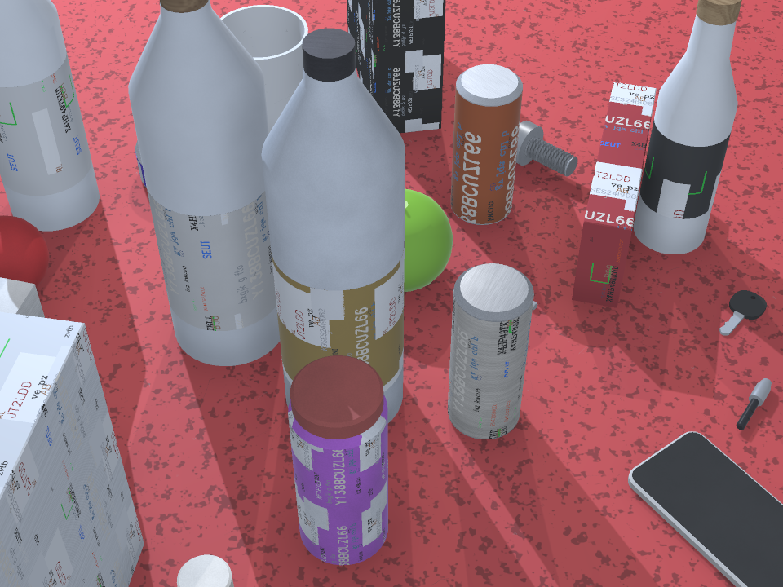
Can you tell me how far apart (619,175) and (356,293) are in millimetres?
285

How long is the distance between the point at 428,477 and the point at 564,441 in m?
0.104

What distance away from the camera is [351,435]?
70.6 centimetres

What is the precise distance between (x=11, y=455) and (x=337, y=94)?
266 millimetres

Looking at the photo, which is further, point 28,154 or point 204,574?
point 28,154

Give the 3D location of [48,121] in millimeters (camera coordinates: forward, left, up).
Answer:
(959, 271, 136)

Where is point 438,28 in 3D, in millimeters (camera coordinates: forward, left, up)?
(1050, -41, 229)

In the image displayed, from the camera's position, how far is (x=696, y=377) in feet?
3.017

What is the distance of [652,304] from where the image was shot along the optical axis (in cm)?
97.3

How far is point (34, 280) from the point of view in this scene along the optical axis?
95.5cm

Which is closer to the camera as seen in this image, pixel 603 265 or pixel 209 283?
pixel 209 283

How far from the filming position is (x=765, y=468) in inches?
33.91

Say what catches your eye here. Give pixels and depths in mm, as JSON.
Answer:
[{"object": "plug", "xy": [754, 401], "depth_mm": 893}, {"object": "jar", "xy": [340, 458], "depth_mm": 716}]

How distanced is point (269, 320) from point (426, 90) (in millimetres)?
297

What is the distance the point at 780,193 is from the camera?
41.98 inches

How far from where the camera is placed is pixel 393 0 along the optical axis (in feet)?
3.352

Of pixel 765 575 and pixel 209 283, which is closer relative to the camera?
pixel 765 575

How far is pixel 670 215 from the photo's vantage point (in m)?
0.984
